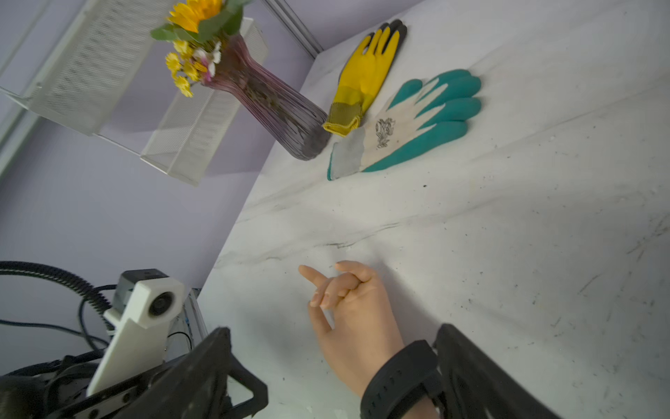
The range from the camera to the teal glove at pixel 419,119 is 290 millimetres.
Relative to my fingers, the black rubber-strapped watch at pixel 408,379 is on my right.
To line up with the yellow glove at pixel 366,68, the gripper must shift right.
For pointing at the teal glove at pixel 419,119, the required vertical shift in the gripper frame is up.
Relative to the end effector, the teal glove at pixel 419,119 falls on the right.
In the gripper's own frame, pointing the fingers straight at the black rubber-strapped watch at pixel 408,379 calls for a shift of 51 millimetres to the right and 77 millimetres down.
